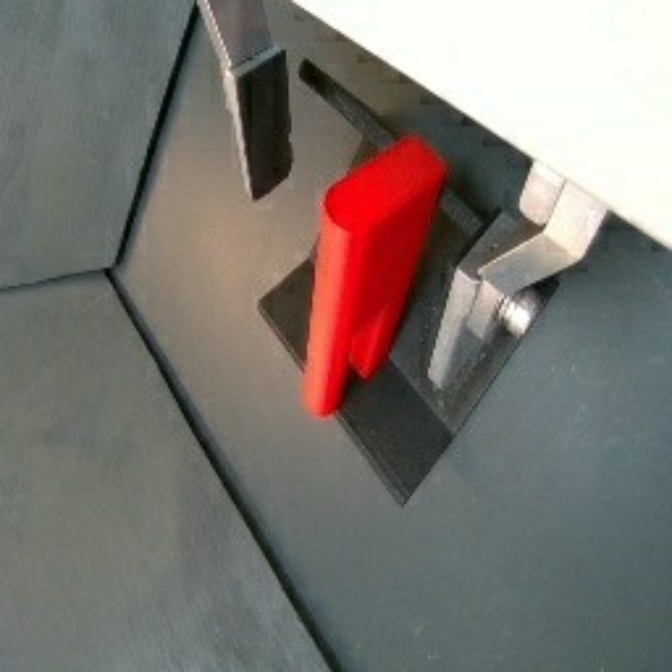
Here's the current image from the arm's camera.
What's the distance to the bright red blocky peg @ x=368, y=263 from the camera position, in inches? roughly 5.8 inches
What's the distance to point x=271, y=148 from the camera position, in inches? roughly 6.2 inches
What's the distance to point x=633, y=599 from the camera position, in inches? roughly 7.3 inches
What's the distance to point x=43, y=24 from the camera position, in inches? roughly 11.8 inches
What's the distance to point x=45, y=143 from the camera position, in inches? roughly 13.0 inches
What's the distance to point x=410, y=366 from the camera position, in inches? roughly 9.0 inches
